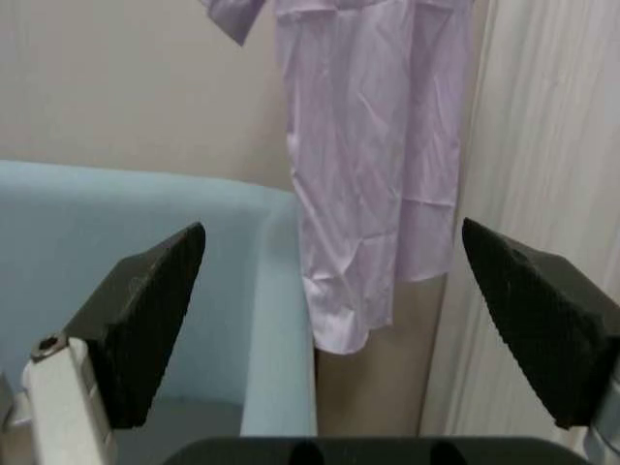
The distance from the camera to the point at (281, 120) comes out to 79.4 cm.
